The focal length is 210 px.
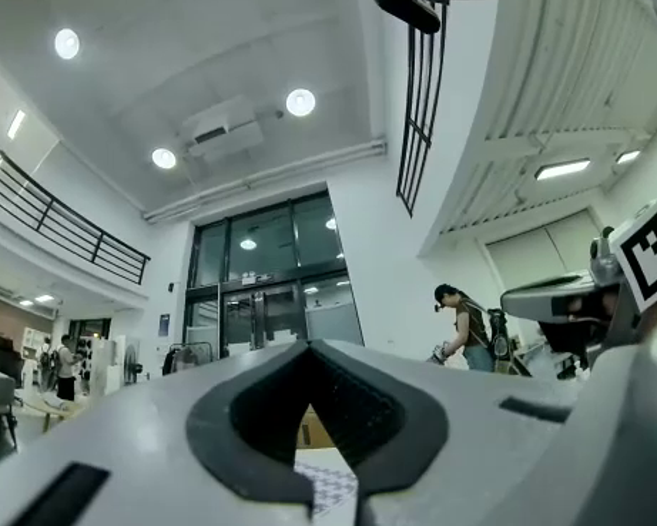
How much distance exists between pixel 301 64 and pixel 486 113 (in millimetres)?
3449

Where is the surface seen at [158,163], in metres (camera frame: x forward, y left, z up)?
(3.706, 3.823, 2.194)

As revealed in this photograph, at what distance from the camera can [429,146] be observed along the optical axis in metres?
2.44

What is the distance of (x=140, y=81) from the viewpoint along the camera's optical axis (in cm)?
228.6

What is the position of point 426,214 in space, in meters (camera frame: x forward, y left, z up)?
(3.225, -1.553, 0.732)

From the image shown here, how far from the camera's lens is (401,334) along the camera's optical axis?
370.6 centimetres

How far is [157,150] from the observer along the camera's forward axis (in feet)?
11.31

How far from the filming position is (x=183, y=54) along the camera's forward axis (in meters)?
2.23

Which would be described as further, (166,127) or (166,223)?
(166,223)

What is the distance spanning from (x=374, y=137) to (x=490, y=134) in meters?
3.46

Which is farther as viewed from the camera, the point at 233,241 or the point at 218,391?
the point at 233,241

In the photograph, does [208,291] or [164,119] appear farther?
[208,291]

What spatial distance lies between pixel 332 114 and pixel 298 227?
2698 mm

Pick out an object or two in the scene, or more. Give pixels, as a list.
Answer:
- towel (334, 488)

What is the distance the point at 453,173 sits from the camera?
2.10 metres

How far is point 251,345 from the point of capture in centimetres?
433.5

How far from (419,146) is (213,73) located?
3.86 metres

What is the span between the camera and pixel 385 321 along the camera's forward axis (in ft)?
12.50
